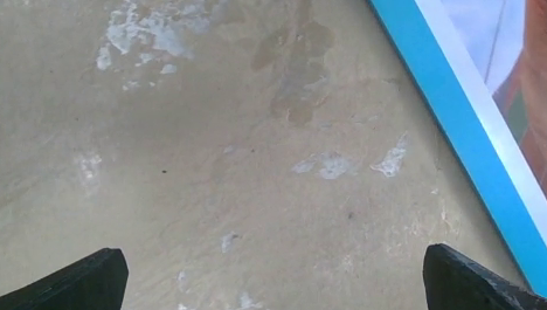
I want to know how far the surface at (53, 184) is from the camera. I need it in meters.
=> Around 0.264 meters.
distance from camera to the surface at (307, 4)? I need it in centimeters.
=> Its depth is about 27.7 centimeters.
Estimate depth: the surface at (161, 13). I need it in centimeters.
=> I'd estimate 26.5 centimeters.
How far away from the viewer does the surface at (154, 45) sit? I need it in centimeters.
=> 26.6 centimeters or so.
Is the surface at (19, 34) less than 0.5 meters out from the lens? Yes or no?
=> yes
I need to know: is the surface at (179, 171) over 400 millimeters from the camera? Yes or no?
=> no
